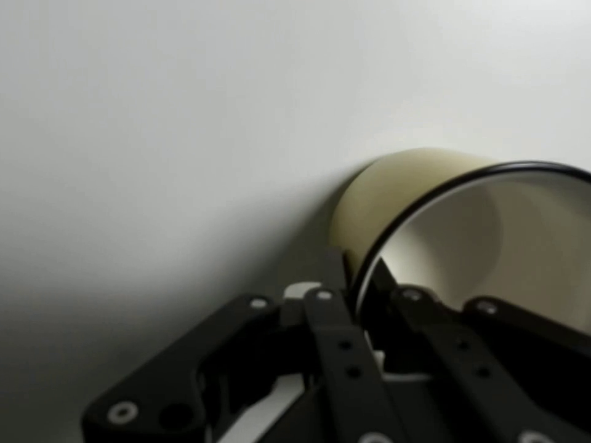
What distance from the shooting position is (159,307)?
239mm

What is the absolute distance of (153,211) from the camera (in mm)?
220

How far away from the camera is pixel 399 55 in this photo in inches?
7.95

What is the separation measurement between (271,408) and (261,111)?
0.435ft

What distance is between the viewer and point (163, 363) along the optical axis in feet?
0.317

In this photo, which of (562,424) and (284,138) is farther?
(284,138)

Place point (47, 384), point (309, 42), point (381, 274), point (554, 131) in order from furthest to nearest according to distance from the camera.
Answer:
1. point (47, 384)
2. point (554, 131)
3. point (309, 42)
4. point (381, 274)

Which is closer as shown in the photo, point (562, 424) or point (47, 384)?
point (562, 424)

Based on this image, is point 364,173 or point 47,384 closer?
point 364,173

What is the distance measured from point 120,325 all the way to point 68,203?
7.2 centimetres

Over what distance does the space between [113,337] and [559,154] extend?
246 mm

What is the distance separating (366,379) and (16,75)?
7.84 inches

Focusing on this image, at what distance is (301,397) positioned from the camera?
0.304 ft

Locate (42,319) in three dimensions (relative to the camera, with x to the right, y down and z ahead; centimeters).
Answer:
(-13.8, 5.4, 23.8)

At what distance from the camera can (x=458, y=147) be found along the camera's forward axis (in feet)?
0.715

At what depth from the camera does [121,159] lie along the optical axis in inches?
8.29

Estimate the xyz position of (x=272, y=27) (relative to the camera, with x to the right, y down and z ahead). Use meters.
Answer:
(-0.010, -0.083, 0.195)

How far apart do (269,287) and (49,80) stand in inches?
5.65

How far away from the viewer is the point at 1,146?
205mm

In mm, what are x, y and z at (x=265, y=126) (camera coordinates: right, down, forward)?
(-14, -44, 209)

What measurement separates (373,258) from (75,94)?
0.503 ft

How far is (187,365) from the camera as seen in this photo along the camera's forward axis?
9.6cm

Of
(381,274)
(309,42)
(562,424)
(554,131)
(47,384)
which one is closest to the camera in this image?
(562,424)
